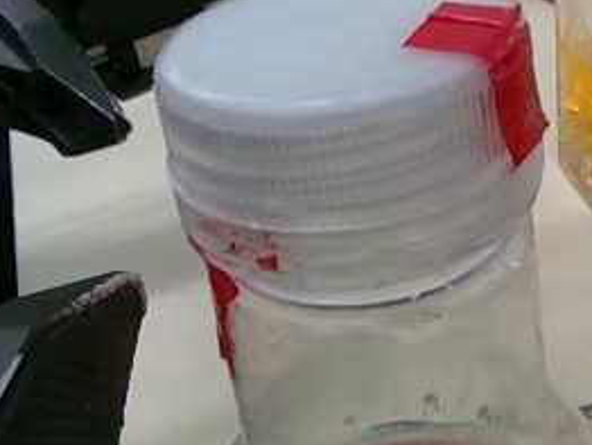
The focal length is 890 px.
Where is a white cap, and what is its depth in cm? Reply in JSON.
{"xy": [344, 156], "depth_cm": 7.4}
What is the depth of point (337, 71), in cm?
7.8
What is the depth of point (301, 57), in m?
0.081
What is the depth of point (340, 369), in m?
0.096
